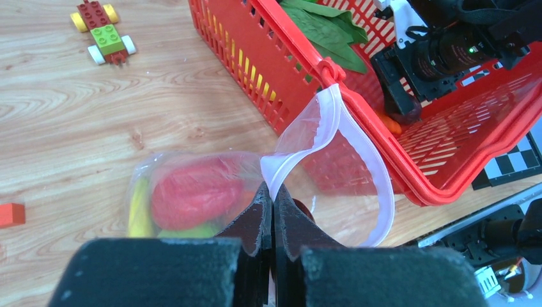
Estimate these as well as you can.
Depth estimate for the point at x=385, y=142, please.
0.223 metres.
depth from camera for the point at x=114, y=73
0.430 metres.
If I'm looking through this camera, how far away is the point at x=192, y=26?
0.487 metres.
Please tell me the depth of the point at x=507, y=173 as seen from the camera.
0.518 metres.
